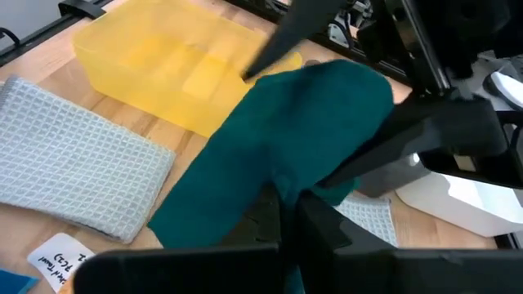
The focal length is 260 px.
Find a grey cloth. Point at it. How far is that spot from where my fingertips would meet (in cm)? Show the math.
Where the fingertips would meet: at (288, 194), depth ≈ 10.9 cm
Grey cloth: at (84, 171), depth ≈ 25.0 cm
Forward = object depth − fingertip depth = 25.0 − 10.9 = 14.1 cm
Right of the fingertips ≈ -18.1 cm
Down from the fingertips ≈ 0.2 cm
Straight-line distance = √(forward² + right² + down²) = √(14.1² + (-18.1)² + 0.2²) = 22.9 cm
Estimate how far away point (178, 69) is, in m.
0.397
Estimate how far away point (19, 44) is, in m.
0.327
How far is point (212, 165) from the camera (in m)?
0.114
